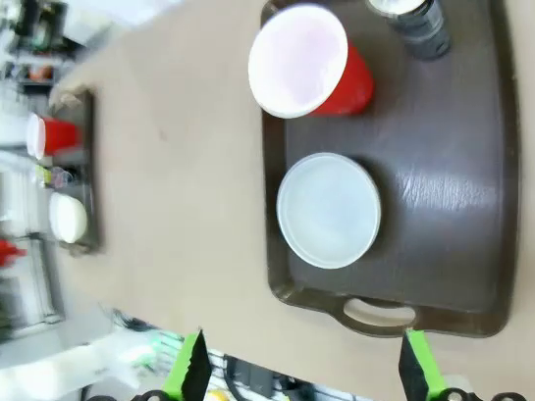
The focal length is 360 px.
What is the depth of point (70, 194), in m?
0.805
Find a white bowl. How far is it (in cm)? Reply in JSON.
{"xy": [328, 198], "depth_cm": 40.2}
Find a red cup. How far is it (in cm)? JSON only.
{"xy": [51, 136], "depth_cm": 63.5}
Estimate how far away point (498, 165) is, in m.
0.300
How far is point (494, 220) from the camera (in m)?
0.312
